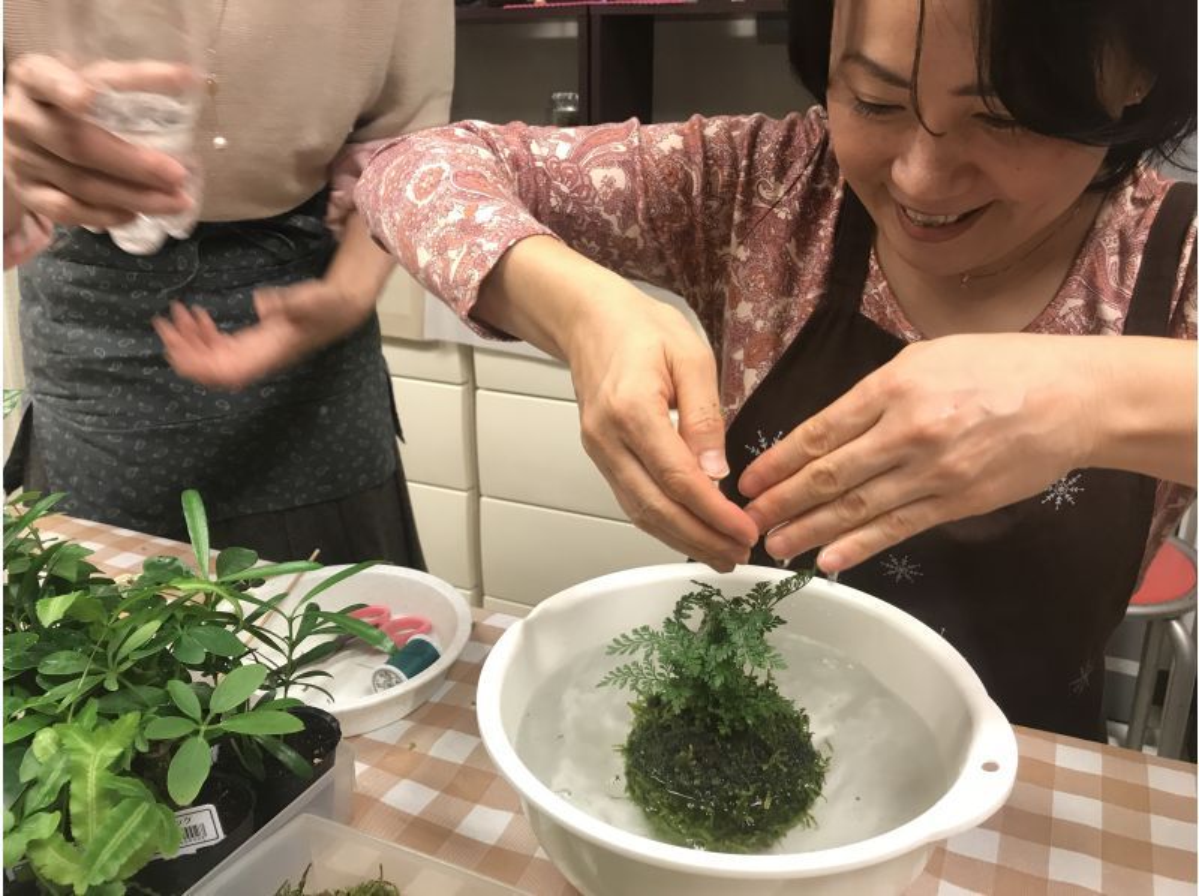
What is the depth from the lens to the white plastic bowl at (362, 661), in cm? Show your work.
Edge pixels: (262, 595), (466, 596)
True span parallel to the image plane ≈ 18.1 cm
Apparent span = √((466 − 262)² + (596 − 595)²) = 204 px
Focal length ≈ 950 px
Depth = focal length × true span ÷ apparent span = 950 × 18.1 ÷ 204 = 84.3 cm
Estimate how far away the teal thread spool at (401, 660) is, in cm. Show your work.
Edge pixels: (371, 690), (437, 642)
True span parallel to the image plane ≈ 6.9 cm
Apparent span = √((437 − 371)² + (690 − 642)²) = 82 px
Depth = focal length × true span ÷ apparent span = 950 × 6.9 ÷ 82 = 79.9 cm
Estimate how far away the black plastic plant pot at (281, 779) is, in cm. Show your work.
Edge pixels: (325, 711), (260, 828)
True span parallel to the image plane ≈ 8.4 cm
Apparent span = √((325 − 260)² + (828 − 711)²) = 134 px
Depth = focal length × true span ÷ apparent span = 950 × 8.4 ÷ 134 = 59.6 cm
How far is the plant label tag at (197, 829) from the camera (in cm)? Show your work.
Edge pixels: (177, 852), (225, 836)
True span parallel to the image plane ≈ 2.8 cm
Apparent span = √((225 − 177)² + (852 − 836)²) = 51 px
Depth = focal length × true span ÷ apparent span = 950 × 2.8 ÷ 51 = 52.2 cm
